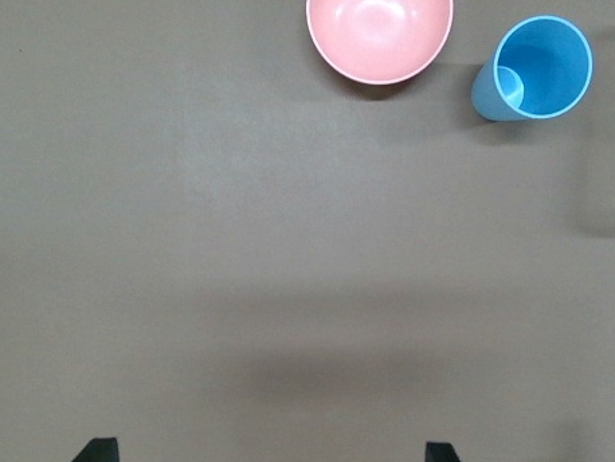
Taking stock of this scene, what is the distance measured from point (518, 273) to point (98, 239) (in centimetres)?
44.9

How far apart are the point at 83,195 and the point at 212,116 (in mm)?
159

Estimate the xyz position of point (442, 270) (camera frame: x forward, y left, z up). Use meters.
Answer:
(0.552, -0.144, -0.043)

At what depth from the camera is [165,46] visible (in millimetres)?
541

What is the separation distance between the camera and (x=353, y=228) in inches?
21.64

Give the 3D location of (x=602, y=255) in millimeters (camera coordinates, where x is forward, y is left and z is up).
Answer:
(550, -316, -27)

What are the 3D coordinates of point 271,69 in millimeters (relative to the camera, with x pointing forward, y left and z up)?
(542, 36, 165)

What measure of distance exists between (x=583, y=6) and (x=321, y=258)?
371 millimetres

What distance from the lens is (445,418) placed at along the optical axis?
0.560 metres

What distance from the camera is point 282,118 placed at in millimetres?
544

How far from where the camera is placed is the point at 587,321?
55.4 centimetres

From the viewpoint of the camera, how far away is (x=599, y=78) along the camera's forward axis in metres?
0.541

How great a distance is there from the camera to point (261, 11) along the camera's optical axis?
539 millimetres

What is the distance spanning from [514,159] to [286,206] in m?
0.244

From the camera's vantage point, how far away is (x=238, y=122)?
54.4cm

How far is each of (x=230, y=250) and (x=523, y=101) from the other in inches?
13.28

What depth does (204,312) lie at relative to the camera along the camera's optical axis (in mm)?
554

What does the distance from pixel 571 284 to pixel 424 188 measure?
190 millimetres
